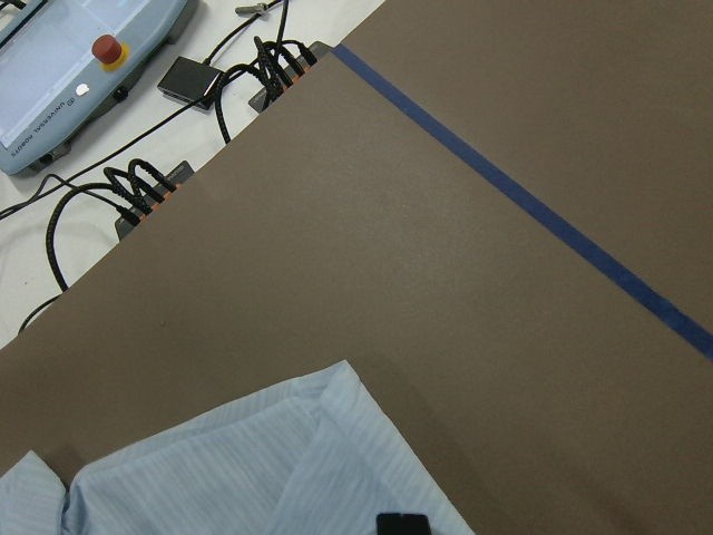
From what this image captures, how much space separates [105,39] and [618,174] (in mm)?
522

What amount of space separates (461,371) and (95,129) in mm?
504

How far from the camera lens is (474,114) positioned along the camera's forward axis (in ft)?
1.07

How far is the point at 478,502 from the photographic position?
24.9 centimetres

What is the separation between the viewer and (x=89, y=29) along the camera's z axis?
59.0cm

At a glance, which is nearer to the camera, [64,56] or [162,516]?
[162,516]

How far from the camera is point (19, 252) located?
1.775 feet

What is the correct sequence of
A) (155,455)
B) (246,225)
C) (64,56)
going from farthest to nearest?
(64,56) → (246,225) → (155,455)

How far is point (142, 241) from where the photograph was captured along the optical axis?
36.7 cm

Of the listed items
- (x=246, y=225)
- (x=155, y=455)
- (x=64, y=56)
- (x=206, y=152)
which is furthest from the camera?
(x=64, y=56)

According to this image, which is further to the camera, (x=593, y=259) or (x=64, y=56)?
(x=64, y=56)

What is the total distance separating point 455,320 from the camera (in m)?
0.28

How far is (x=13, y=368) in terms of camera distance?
1.177 ft

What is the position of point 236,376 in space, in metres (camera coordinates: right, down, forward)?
(-0.073, 0.066, 0.309)

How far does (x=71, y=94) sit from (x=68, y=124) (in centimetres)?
3.5

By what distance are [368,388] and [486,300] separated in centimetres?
8.1

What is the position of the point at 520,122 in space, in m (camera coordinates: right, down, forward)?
(0.100, -0.088, 0.316)

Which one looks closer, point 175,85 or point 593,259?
point 593,259

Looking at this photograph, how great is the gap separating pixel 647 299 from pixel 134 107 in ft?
1.75

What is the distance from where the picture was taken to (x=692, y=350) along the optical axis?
246 mm

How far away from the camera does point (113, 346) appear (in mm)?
342

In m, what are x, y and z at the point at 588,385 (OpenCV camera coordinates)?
(0.114, 0.059, 0.254)

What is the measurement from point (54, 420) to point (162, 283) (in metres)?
0.11
